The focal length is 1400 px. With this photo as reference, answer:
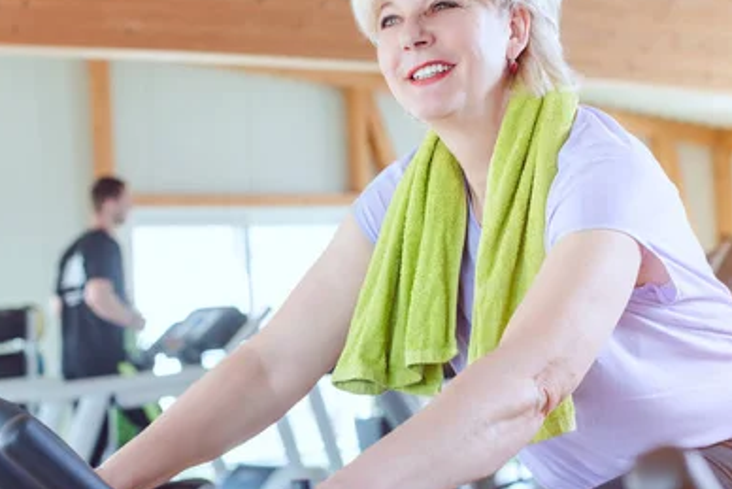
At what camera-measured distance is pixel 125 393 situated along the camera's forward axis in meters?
5.21

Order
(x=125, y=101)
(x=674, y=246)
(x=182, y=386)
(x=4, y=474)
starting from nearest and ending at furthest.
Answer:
1. (x=4, y=474)
2. (x=674, y=246)
3. (x=182, y=386)
4. (x=125, y=101)

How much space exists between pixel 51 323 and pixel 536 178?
8667 millimetres

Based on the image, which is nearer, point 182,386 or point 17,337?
point 182,386

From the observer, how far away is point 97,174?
969 cm

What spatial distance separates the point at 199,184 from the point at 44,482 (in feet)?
30.8

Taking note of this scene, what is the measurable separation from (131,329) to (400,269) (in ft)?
15.3

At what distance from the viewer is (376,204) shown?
5.29ft

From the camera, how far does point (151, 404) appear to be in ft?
18.6

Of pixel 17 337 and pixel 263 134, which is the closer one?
pixel 17 337

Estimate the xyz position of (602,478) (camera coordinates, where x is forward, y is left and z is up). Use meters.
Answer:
(1.41, -0.24, -0.24)

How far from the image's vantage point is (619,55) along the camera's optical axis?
6878mm

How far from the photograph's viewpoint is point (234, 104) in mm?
10438

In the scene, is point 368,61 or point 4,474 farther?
point 368,61

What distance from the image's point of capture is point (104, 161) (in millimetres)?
9665

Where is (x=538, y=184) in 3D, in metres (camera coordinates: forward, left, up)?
(1.33, -0.16, 0.06)

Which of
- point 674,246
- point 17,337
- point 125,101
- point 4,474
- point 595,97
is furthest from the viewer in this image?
point 595,97

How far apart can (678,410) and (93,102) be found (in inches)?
343

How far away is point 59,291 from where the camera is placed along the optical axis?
5978mm

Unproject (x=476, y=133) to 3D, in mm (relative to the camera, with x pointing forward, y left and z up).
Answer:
(1465, -116, 117)

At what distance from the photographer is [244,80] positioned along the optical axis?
1053 centimetres

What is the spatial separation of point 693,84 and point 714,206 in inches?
307

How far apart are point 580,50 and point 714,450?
5.53 meters
